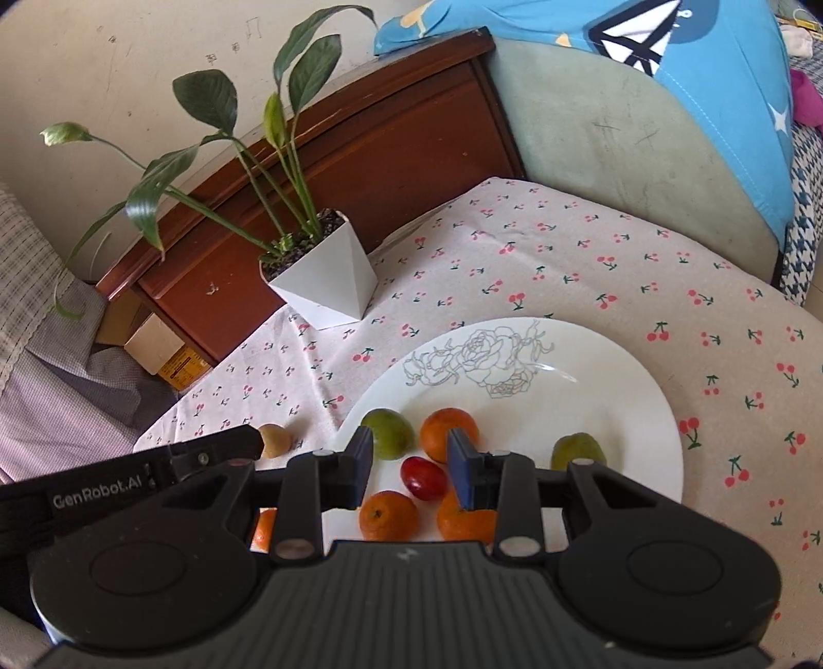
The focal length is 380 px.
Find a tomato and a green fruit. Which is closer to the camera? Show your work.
Tomato: pixel (427, 481), depth ≈ 18.7 cm
Green fruit: pixel (392, 433), depth ≈ 21.0 cm
Compare the depths: 18.7 < 21.0
Answer: tomato
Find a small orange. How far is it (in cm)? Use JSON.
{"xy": [390, 516], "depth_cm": 17.5}
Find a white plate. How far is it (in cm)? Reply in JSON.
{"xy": [533, 382], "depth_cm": 21.5}
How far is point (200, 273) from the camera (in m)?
0.351
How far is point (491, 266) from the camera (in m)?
0.310
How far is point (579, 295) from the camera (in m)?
0.243
